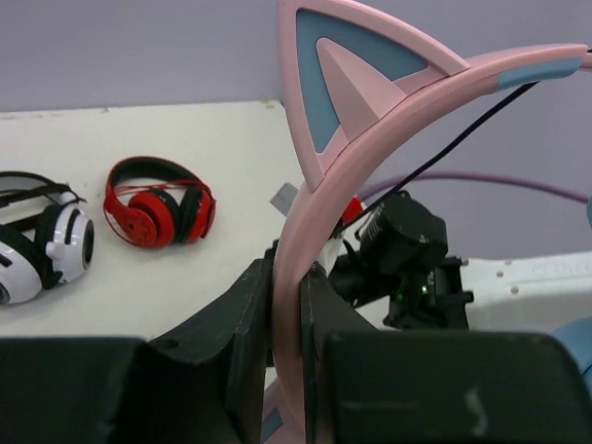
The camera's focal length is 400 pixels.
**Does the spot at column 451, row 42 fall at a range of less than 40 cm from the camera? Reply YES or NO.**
NO

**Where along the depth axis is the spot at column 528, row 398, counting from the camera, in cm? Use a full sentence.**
From the lens, the spot at column 528, row 398 is about 3.1 cm away.

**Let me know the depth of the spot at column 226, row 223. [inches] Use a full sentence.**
The spot at column 226, row 223 has a depth from the camera of 27.7 in.

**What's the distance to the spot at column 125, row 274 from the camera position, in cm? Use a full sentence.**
The spot at column 125, row 274 has a depth from the camera of 56.6 cm.

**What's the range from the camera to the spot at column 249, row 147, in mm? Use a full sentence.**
The depth of the spot at column 249, row 147 is 863 mm.

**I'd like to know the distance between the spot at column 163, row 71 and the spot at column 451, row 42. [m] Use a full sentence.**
Taking depth into account, the spot at column 163, row 71 and the spot at column 451, row 42 are 0.550 m apart.

